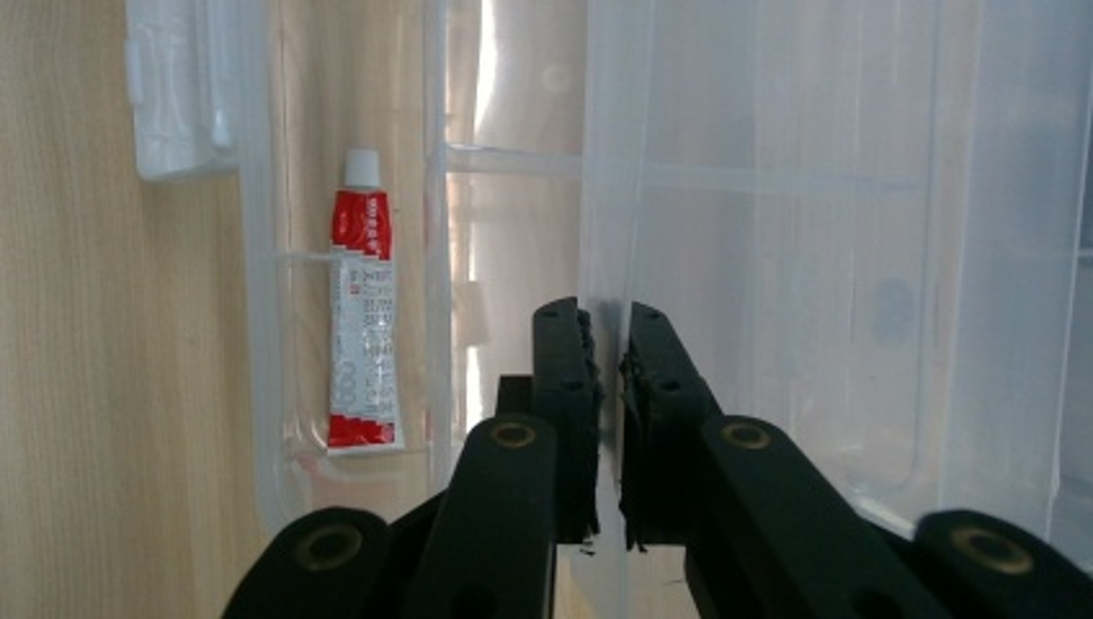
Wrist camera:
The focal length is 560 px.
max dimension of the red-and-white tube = 0.117 metres
